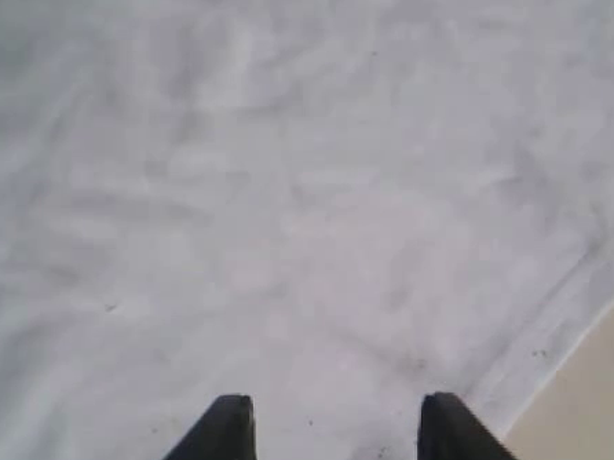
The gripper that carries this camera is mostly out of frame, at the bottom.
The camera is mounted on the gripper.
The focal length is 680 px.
* **finger-to-hem at (585, 284) gap:** 7 in
